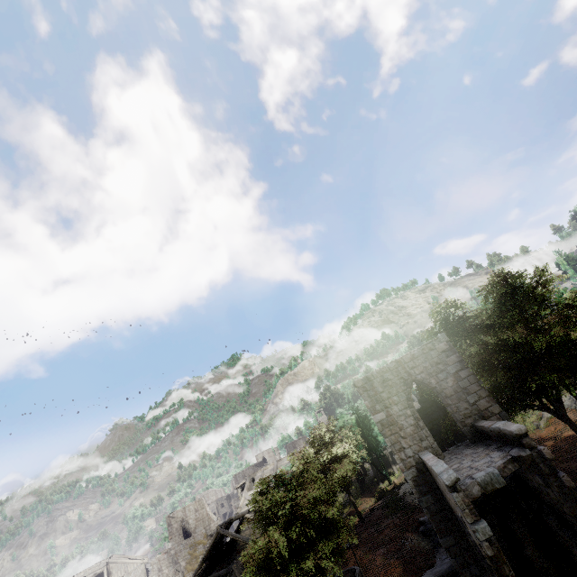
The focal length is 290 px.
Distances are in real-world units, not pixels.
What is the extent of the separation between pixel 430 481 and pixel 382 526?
36.7 ft

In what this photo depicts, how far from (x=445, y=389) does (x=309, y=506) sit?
943 centimetres

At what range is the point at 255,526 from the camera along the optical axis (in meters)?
14.9

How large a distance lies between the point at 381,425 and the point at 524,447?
6694 millimetres

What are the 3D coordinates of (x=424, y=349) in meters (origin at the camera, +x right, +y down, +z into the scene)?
(7.95, 3.57, 16.91)

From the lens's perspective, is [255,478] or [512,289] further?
[255,478]

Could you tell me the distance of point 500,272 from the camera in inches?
693

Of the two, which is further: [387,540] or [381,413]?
[387,540]

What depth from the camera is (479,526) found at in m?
9.01

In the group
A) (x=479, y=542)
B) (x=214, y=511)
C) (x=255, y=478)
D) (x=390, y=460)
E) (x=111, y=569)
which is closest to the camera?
(x=479, y=542)

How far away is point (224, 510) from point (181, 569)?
96.6ft

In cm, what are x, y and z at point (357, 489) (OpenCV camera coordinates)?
(871, 2545, 3644)

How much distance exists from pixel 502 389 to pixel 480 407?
74.6 inches

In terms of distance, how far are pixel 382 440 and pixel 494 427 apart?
24.4 meters

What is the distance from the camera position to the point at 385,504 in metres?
25.0

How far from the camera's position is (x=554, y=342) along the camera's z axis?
45.1ft

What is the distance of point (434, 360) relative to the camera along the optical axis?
54.3 feet

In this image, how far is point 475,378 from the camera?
15633mm

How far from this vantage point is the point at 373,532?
21734mm

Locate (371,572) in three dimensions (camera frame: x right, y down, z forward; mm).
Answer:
(5009, 17084, 17328)

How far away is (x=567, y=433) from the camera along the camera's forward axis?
2025cm

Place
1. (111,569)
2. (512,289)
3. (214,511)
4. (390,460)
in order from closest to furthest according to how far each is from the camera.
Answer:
(512,289)
(390,460)
(111,569)
(214,511)

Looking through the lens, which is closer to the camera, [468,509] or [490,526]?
[468,509]
